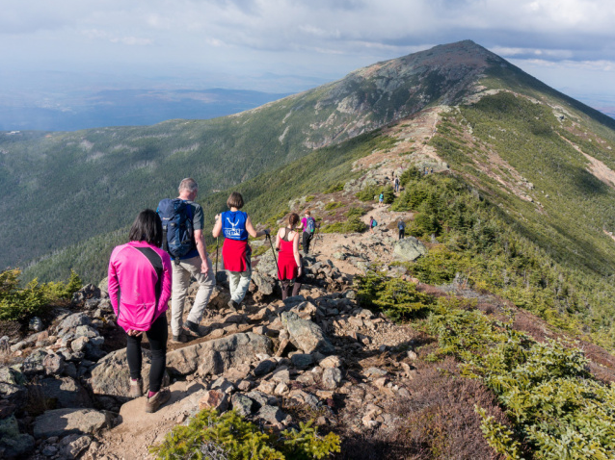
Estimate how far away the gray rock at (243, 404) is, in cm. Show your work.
Endpoints: (242, 393), (242, 416)
Physical span ≈ 27.7 cm
Span in pixels = 416 - 393 = 23 px
Focal length ≈ 330 px
Distance from the camera = focal length · physical span / span in pixels = 330 · 27.7 / 23 = 397.4 cm
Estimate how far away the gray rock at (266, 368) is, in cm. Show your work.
Endpoints: (253, 373), (275, 362)
Physical span ≈ 41.4 cm
Span in pixels = √((275 - 253)² + (373 - 362)²) = 25 px
Distance from the camera = focal length · physical span / span in pixels = 330 · 41.4 / 25 = 546.5 cm
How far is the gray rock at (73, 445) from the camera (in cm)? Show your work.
Endpoints: (58, 443), (90, 443)
Physical span ≈ 34.4 cm
Span in pixels = 90 - 58 = 32 px
Distance from the camera = focal length · physical span / span in pixels = 330 · 34.4 / 32 = 354.8 cm
